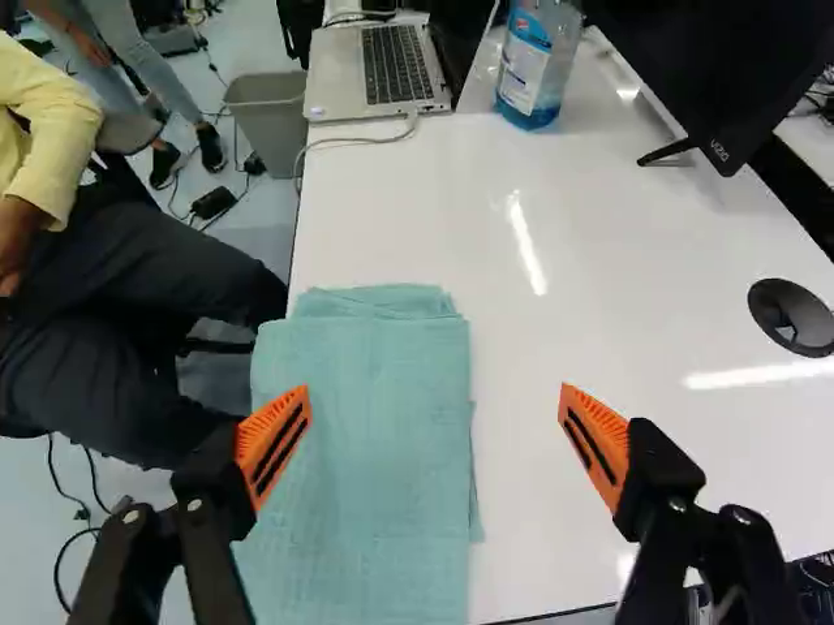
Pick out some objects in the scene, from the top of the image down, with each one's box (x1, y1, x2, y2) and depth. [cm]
- black monitor: [584, 0, 834, 176], 31.3 cm
- silver laptop: [305, 0, 495, 122], 50.7 cm
- blue liquid bottle: [496, 0, 582, 129], 35.9 cm
- gray trash can: [224, 72, 308, 180], 129.4 cm
- black power adapter: [190, 186, 237, 220], 145.9 cm
- teal cloth: [236, 285, 482, 625], 21.1 cm

